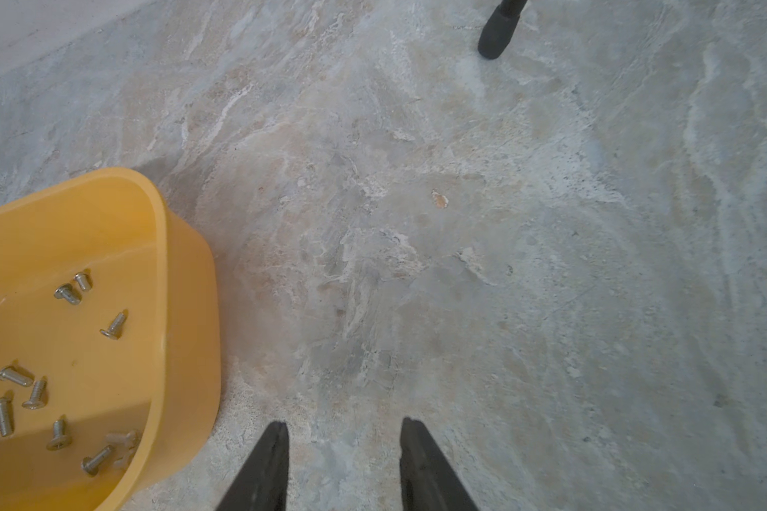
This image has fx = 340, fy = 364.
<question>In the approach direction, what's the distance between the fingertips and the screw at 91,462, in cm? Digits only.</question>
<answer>6</answer>
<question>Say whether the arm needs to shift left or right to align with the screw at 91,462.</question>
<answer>left</answer>
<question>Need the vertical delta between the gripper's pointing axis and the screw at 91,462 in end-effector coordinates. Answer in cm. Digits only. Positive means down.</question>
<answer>11</answer>
